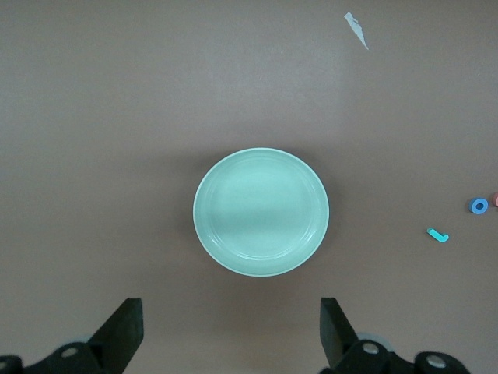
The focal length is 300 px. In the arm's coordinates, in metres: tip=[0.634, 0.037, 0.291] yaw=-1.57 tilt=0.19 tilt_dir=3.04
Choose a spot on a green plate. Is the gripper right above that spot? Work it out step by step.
Green plate: at (261, 212)
Spot straight below the gripper: (247, 177)
Offset right in the image: about 0.020 m
Offset up in the image: about -0.054 m
Image right, in the arm's axes = (cos(yaw), sin(yaw)) = (cos(-1.57), sin(-1.57)) = (0.001, -1.000)
Image up, in the arm's axes = (-sin(yaw), cos(yaw)) = (1.000, 0.001)
Move = offset right * image right + offset up * image up = 0.020 * (0.001, -1.000) + (-0.054) * (1.000, 0.001) = (-0.054, -0.020) m
New position = tip + move = (0.634, 0.037) + (-0.054, -0.020) = (0.580, 0.017) m
Length of the move = sqrt((-0.054)^2 + (-0.020)^2) = 0.058 m
Lined up (within 0.02 m)? 0.058 >= 0.02, so no
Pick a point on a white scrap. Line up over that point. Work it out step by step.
White scrap: at (357, 27)
Spot straight below the gripper: (247, 177)
Offset right in the image: about 0.152 m
Offset up in the image: about 0.200 m
Image right, in the arm's axes = (cos(yaw), sin(yaw)) = (cos(-1.57), sin(-1.57)) = (0.001, -1.000)
Image up, in the arm's axes = (-sin(yaw), cos(yaw)) = (1.000, 0.001)
Move = offset right * image right + offset up * image up = 0.152 * (0.001, -1.000) + 0.200 * (1.000, 0.001) = (0.200, -0.152) m
New position = tip + move = (0.634, 0.037) + (0.200, -0.152) = (0.834, -0.115) m
Length of the move = sqrt(0.200^2 + (-0.152)^2) = 0.251 m
Lined up before the move (within 0.02 m)? 0.251 >= 0.02, so no
